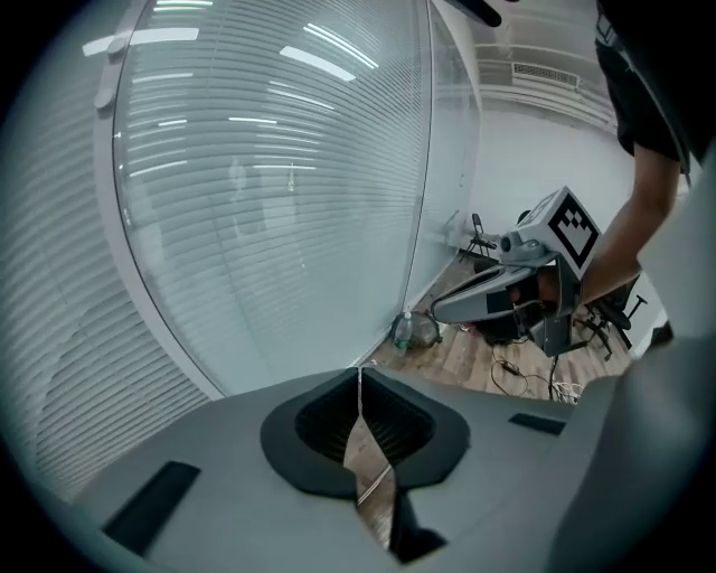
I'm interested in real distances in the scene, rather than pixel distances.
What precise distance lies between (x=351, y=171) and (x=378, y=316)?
0.743 m

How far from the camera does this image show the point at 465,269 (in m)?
2.306

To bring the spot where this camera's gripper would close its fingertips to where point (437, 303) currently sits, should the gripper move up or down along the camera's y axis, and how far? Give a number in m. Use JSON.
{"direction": "up", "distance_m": 0.037}

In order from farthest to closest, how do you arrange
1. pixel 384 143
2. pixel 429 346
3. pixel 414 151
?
pixel 429 346 > pixel 414 151 > pixel 384 143

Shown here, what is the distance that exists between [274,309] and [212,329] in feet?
0.527

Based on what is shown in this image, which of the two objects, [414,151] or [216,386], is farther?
[414,151]

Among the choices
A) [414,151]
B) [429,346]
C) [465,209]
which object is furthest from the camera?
[465,209]

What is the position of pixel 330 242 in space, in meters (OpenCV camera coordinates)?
(-0.084, -0.133, 0.489)

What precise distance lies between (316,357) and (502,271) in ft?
2.199

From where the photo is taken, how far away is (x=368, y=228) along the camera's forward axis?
607 millimetres

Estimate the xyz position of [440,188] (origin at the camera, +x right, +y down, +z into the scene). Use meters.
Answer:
(0.595, -0.722, 1.065)

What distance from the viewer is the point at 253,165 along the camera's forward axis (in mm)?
250

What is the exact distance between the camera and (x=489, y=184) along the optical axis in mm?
2216

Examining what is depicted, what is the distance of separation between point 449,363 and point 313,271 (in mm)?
1066

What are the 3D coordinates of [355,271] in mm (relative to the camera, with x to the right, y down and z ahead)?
(-14, -60, 640)

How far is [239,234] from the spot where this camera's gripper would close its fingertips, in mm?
340

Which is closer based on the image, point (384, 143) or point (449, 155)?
point (384, 143)

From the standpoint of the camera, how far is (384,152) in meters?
0.508

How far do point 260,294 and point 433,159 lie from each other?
44.69 inches

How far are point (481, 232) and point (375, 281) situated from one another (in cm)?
279.5

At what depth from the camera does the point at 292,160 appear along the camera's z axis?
12.00 inches

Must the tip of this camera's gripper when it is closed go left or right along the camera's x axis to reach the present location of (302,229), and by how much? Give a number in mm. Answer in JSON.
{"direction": "left", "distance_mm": 149}

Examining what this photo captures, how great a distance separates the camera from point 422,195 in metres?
0.867

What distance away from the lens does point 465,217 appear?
2.468m

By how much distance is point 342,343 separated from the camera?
0.768 meters

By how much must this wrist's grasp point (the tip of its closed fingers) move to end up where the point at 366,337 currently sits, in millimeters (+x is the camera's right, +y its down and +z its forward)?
(35, 236, 833)
